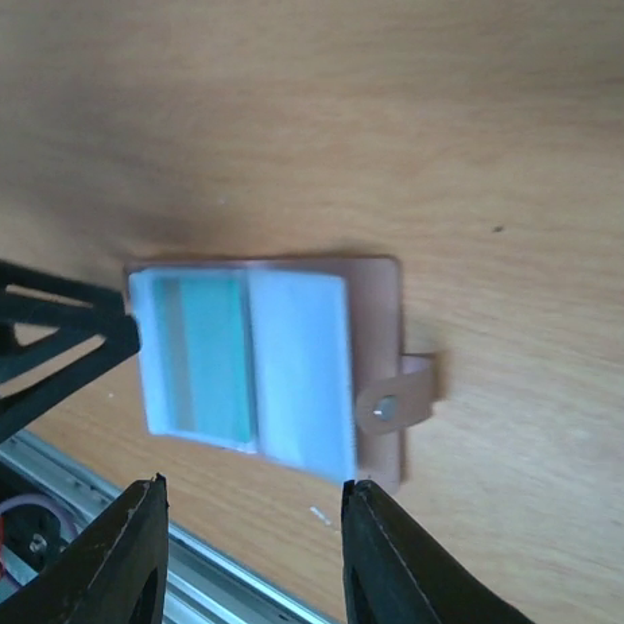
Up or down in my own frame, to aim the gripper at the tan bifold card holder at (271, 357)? It's down in the gripper's frame.
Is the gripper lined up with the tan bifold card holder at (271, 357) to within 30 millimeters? No.
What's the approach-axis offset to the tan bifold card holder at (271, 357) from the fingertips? I'd say 14.3 centimeters.
